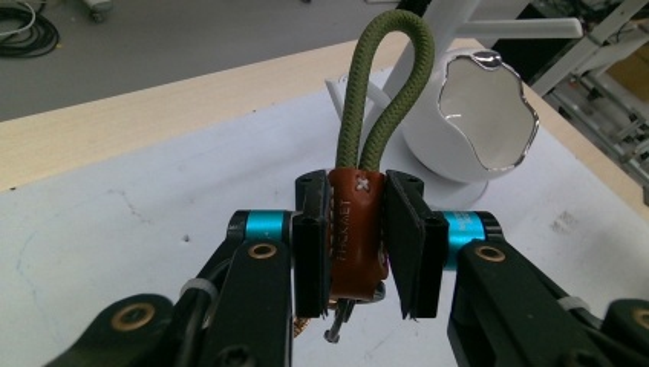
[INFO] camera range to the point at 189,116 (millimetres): 330
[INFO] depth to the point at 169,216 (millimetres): 256
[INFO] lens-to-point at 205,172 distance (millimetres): 286
